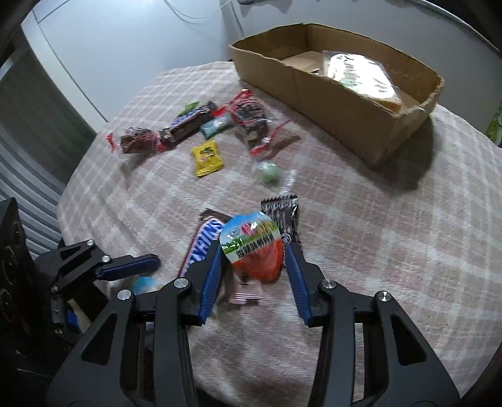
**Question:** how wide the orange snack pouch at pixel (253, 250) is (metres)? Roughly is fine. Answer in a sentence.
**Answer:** The orange snack pouch at pixel (253, 250) has a width of 0.04 metres.

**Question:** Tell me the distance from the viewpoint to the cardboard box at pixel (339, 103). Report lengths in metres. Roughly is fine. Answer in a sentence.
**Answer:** The camera sees the cardboard box at pixel (339, 103) at a depth of 0.13 metres.

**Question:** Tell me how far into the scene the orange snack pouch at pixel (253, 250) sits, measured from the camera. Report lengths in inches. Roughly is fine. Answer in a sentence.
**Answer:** The camera is separated from the orange snack pouch at pixel (253, 250) by 4 inches.

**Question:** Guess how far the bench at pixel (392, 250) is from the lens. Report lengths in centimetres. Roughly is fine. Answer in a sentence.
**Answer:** The bench at pixel (392, 250) lies at roughly 11 centimetres from the camera.

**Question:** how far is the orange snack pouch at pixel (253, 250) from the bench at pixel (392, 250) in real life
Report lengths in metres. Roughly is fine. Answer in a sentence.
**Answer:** From the bench at pixel (392, 250) to the orange snack pouch at pixel (253, 250) it is 0.10 metres.

